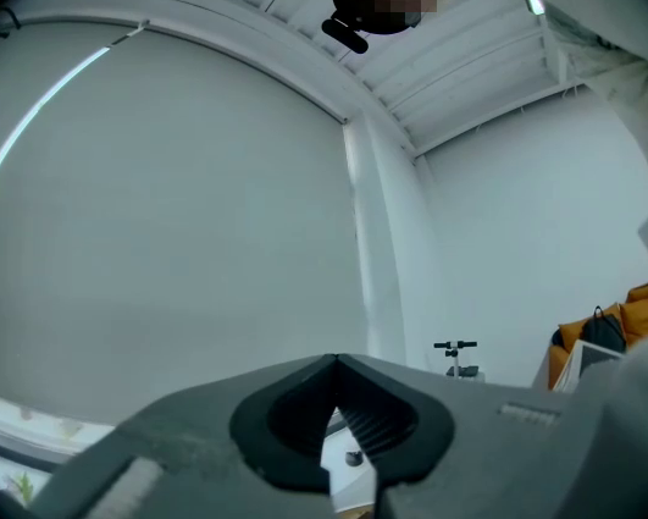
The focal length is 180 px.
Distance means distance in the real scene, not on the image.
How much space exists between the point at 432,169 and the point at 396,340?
1951mm

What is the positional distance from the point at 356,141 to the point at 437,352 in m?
1.647

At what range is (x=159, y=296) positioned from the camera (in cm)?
40.3

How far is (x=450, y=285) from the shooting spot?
4.956ft

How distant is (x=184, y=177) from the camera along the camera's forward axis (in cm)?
52.1

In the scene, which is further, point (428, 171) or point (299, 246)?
point (428, 171)

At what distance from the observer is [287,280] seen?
69.5 centimetres

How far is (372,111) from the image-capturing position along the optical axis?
138.0cm

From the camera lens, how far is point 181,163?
1.700 ft

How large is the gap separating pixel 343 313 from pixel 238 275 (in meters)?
0.500

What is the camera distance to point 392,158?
137.2 cm

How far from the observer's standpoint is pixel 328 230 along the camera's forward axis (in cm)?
92.9

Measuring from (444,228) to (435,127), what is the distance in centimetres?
118.0

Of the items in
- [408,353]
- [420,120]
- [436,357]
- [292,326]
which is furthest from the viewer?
[420,120]

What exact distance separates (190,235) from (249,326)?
0.343 metres

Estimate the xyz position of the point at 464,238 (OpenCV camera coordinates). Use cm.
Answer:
(133.0, -20.0, 148.8)

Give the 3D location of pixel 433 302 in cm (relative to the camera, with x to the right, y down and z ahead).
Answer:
(77.8, 30.4, 117.1)

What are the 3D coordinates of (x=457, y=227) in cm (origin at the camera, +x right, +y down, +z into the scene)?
(129.8, -31.4, 155.1)

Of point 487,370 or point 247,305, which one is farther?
point 487,370

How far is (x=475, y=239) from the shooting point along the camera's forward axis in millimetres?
1412

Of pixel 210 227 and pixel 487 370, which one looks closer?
pixel 210 227

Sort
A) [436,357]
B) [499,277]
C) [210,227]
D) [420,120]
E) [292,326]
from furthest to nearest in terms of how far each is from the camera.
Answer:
[420,120], [499,277], [436,357], [292,326], [210,227]

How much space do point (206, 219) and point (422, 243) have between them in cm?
135.7
